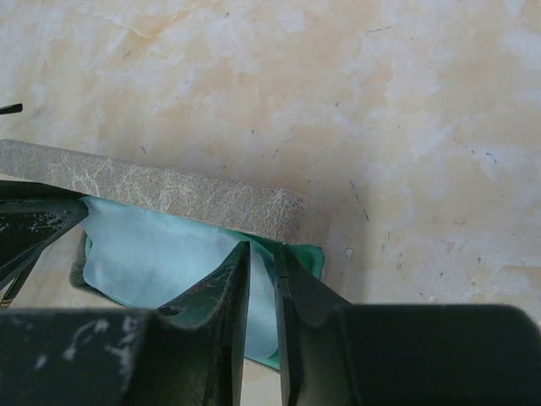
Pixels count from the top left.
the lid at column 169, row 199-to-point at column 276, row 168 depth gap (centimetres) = 7.9
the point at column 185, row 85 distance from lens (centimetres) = 22.9
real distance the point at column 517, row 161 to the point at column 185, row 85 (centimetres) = 20.1
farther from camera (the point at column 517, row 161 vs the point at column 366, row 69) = point at column 366, row 69
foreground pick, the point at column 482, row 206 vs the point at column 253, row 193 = point at column 253, row 193
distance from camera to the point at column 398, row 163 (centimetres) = 17.3
